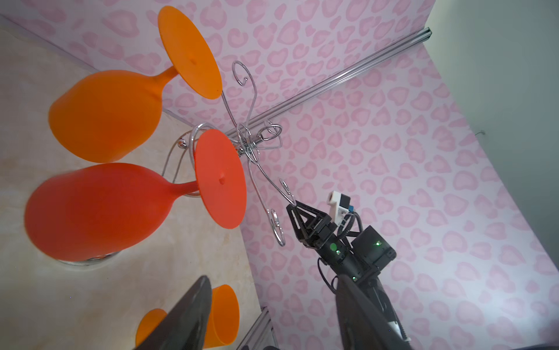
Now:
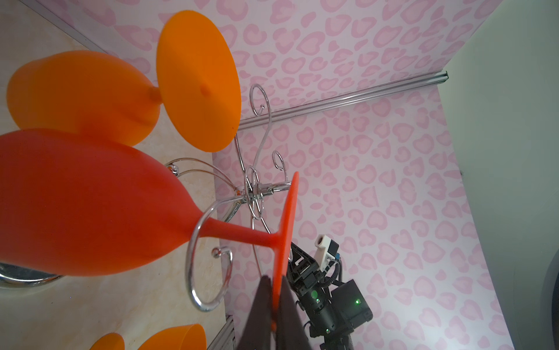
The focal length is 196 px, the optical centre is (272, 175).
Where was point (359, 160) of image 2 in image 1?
[361, 132]
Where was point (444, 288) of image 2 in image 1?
[476, 239]
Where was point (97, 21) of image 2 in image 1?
[110, 58]
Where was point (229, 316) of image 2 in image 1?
[264, 307]
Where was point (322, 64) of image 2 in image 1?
[304, 50]
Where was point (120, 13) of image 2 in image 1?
[127, 46]
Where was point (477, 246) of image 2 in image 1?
[501, 189]
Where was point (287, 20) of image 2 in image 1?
[262, 17]
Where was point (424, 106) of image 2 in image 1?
[414, 66]
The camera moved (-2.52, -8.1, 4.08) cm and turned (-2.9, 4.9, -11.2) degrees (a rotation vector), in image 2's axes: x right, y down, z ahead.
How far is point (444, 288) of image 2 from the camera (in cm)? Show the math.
In image 1: (476, 239)
Lens distortion: small, but non-square pixels can throw off triangulation
Depth ≈ 67.8 cm
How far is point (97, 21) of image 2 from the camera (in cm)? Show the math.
In image 1: (110, 58)
Lens distortion: small, but non-square pixels can throw off triangulation
Depth ≈ 38.1 cm
